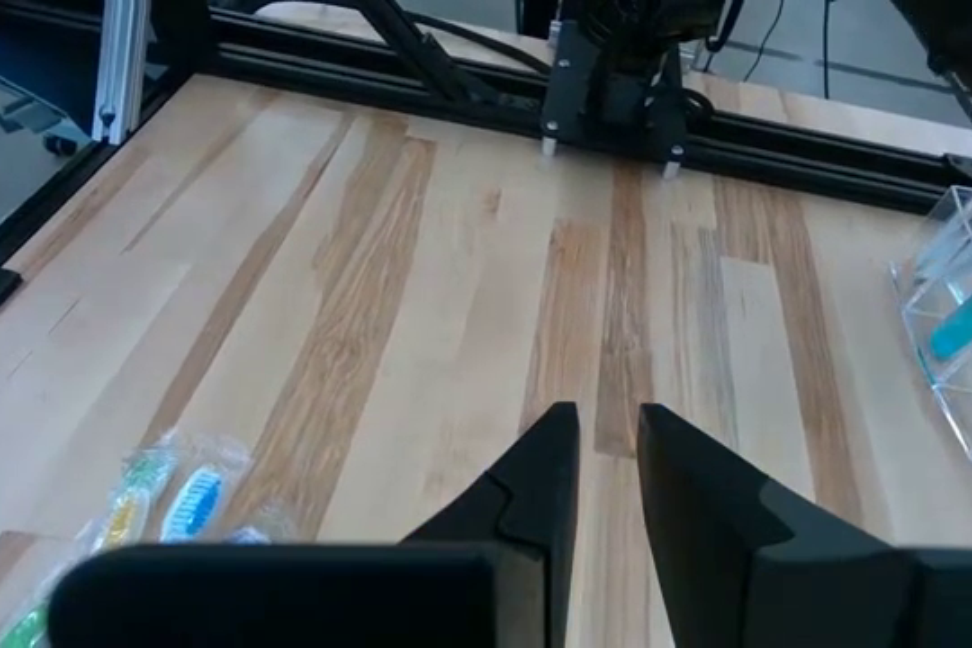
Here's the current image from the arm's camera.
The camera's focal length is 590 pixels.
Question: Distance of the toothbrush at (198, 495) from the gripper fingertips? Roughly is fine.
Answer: 22cm.

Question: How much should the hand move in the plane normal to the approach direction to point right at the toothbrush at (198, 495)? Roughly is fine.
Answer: Left by 16cm / down by 10cm.

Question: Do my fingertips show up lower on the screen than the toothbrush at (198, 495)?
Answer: No.

